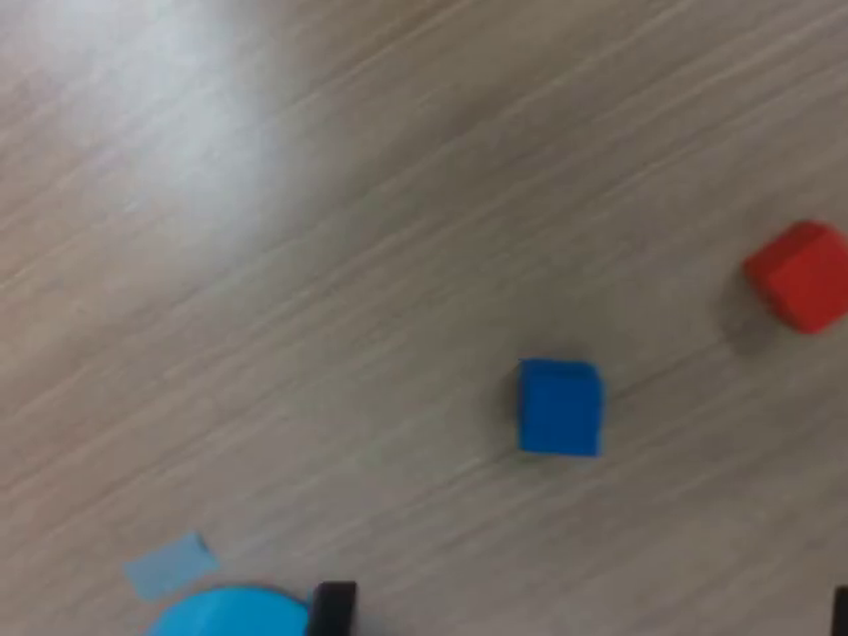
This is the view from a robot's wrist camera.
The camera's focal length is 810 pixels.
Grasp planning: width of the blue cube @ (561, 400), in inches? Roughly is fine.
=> 1 in.
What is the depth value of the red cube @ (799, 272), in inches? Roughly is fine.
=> 10 in.
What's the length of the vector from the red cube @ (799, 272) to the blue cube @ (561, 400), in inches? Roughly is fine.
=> 3 in.
